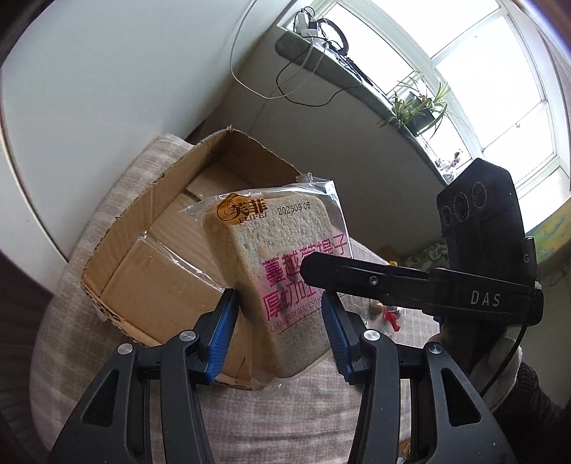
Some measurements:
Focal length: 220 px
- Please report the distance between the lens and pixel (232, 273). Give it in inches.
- 4.3 inches
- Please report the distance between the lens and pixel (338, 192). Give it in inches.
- 31.4 inches
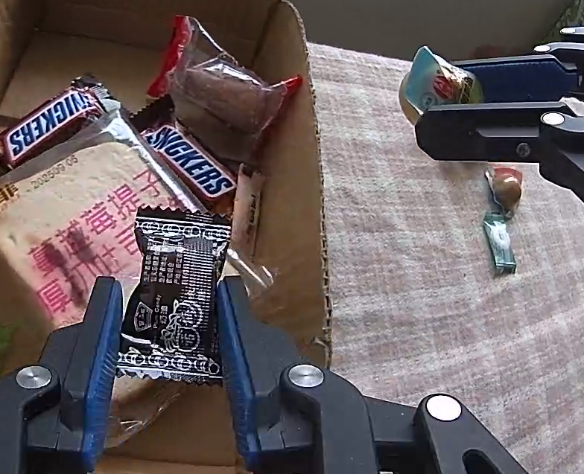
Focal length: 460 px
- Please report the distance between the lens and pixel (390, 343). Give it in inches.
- 9.9 inches
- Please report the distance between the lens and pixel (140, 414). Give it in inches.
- 6.2 inches
